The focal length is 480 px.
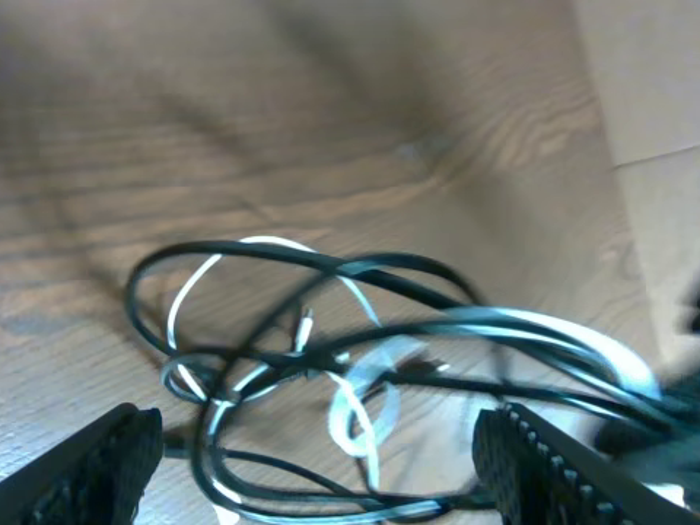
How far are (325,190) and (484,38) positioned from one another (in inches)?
13.09

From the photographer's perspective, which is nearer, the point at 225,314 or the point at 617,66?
the point at 225,314

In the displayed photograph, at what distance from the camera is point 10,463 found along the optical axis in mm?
195

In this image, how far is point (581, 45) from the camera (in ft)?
2.524

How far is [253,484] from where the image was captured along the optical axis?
27.5 centimetres

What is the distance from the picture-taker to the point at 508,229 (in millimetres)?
524

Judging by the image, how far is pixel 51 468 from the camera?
64 mm

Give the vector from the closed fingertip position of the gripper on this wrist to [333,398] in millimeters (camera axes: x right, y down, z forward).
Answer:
(-5, 60, 230)

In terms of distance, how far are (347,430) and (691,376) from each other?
228 millimetres

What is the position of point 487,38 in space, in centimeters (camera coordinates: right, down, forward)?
(15.7, -25.7, 55.1)

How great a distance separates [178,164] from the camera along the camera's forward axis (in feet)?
0.875

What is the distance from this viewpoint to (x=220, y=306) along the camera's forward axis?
274 millimetres

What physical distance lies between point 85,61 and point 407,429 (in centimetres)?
32.8

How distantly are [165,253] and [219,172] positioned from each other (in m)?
0.062

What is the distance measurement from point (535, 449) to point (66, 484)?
73mm

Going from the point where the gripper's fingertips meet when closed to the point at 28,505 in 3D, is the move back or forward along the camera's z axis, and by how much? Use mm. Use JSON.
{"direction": "back", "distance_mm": 39}

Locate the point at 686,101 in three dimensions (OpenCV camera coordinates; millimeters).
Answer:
(489, -235, 713)

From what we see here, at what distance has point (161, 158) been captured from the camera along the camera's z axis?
26.0cm

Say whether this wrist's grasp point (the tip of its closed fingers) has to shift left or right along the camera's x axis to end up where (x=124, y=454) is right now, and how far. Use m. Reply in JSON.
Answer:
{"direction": "left", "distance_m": 0.034}

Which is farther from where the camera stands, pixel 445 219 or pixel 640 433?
pixel 445 219

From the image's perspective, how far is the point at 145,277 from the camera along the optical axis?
24.6 centimetres

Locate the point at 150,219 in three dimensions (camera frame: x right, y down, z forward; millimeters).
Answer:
(-109, -23, 252)

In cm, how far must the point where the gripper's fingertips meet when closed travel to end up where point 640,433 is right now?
10.3

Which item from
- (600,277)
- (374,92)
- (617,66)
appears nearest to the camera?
(374,92)

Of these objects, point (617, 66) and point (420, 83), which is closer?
point (420, 83)

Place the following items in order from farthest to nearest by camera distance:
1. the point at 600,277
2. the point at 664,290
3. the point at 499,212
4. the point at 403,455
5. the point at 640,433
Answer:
the point at 664,290, the point at 600,277, the point at 499,212, the point at 403,455, the point at 640,433

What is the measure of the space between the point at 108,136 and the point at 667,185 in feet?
2.667
